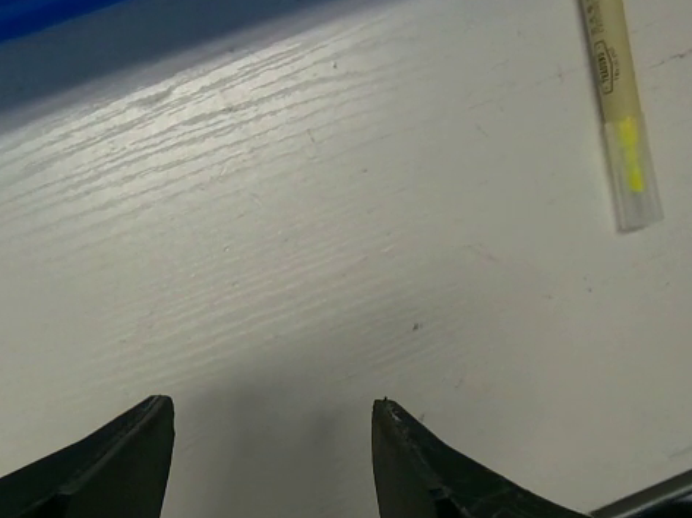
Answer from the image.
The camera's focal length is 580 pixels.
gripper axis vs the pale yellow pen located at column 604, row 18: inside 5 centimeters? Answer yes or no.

no

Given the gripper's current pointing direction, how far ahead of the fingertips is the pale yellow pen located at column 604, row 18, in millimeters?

Close to 122 millimeters.

